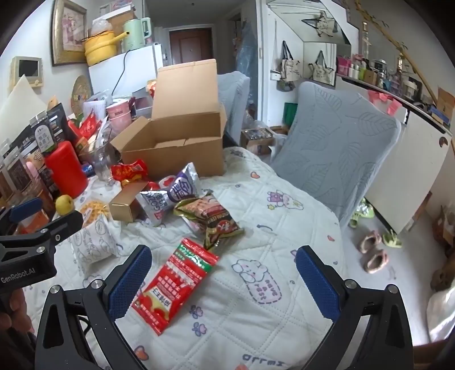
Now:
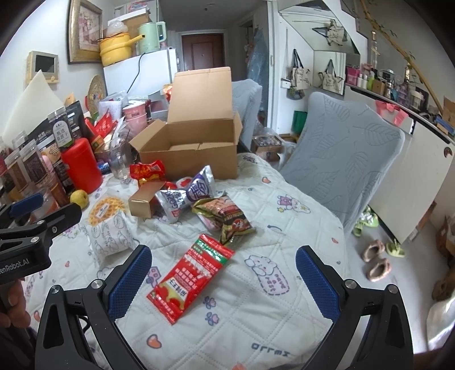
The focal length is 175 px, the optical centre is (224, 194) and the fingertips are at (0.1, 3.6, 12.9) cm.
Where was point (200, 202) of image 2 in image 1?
[181, 203]
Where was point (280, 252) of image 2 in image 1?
[271, 254]
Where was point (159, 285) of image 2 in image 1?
[143, 295]
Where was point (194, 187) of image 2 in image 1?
[176, 187]
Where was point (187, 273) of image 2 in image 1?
[170, 282]
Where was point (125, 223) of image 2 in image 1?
[107, 228]
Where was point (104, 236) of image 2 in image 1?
[86, 244]
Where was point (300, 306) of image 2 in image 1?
[294, 314]
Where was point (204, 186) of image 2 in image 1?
[187, 185]
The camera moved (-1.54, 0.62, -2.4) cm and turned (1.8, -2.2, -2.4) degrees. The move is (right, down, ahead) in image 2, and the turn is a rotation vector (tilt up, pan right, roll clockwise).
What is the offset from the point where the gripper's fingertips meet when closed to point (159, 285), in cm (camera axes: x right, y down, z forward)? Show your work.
Same point in image 1: (143, 295)
Lens distortion: too large to triangulate
Depth ≈ 21.4 cm
Right of the camera ≈ -9.2 cm
Down from the camera ≈ 13.1 cm
Offset = (right, down, depth) - fingertips = (-9.2, 13.1, 21.4) - (0.1, 3.6, 12.9) = (-9.3, 9.5, 8.5) cm
Between the fingers? no
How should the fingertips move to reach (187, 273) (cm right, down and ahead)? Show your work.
Same point in image 1: (170, 282)
Lens distortion: too large to triangulate
Depth ≈ 21.6 cm
Right of the camera ≈ -4.9 cm
Down from the camera ≈ 10.7 cm
Offset = (right, down, depth) - fingertips = (-4.9, 10.7, 21.6) - (0.1, 3.6, 12.9) = (-5.0, 7.1, 8.7) cm
Between the fingers? no
